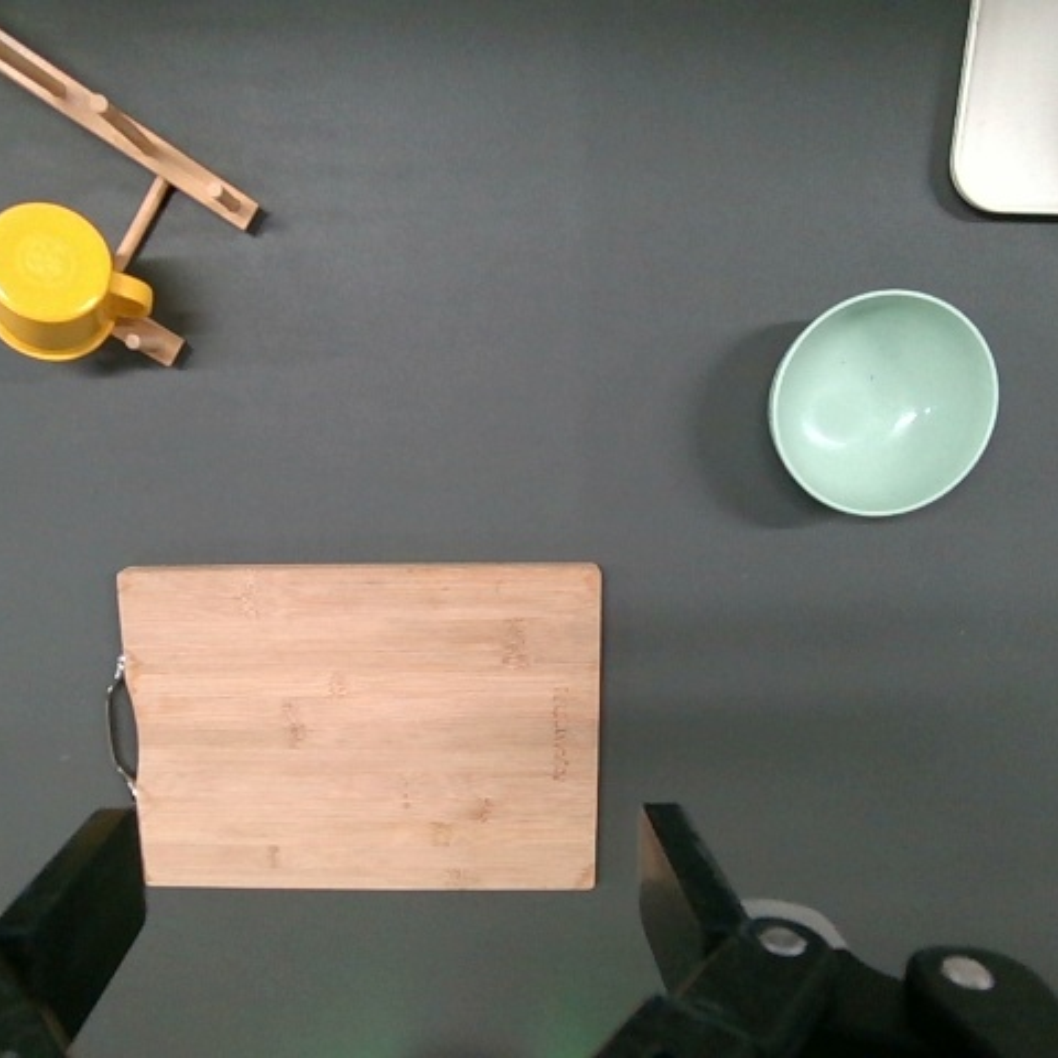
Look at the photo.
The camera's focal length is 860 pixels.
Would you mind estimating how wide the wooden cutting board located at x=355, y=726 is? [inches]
Probably around 12.9 in.
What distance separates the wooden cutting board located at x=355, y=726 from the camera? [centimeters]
Roughly 60.4 cm.
